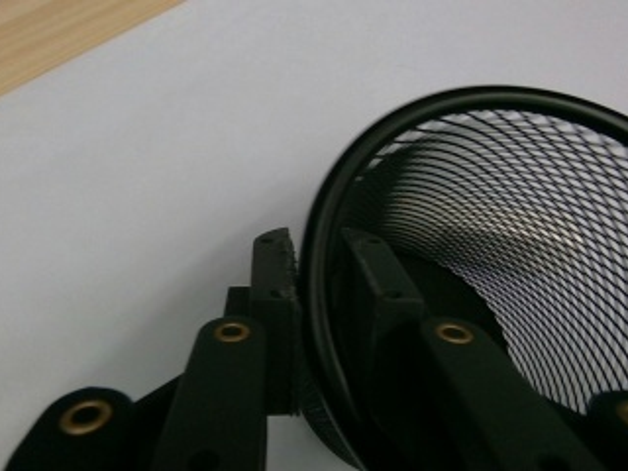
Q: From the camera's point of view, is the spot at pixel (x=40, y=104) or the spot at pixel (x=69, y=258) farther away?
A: the spot at pixel (x=40, y=104)
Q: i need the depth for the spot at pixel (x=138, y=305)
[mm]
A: 170 millimeters
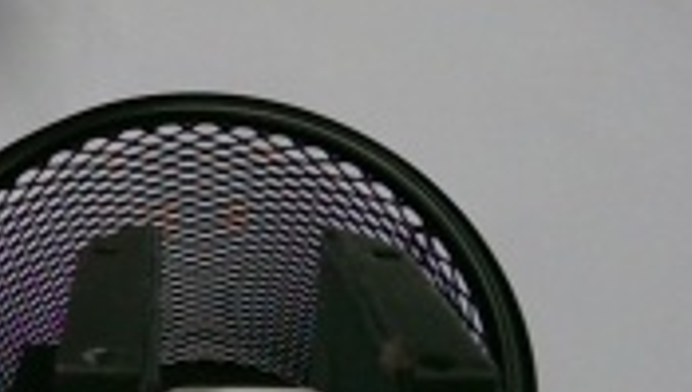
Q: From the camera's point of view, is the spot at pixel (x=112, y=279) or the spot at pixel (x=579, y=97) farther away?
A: the spot at pixel (x=579, y=97)
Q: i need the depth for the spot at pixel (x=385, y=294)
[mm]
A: 87 millimeters
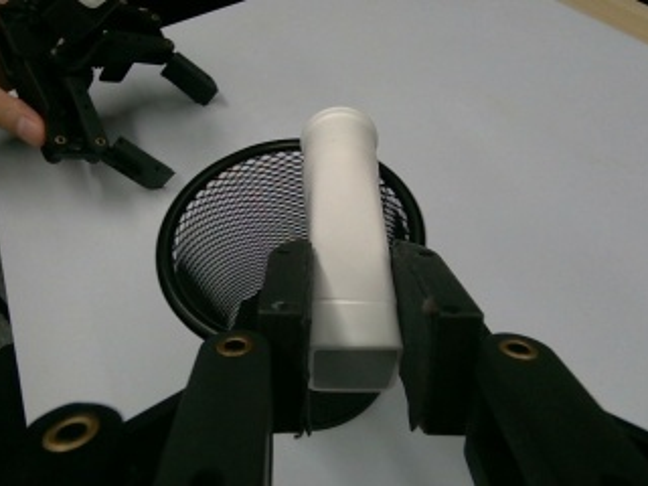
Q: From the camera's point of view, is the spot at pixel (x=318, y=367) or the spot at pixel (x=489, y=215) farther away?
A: the spot at pixel (x=489, y=215)
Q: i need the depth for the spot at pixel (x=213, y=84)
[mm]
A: 337 millimeters
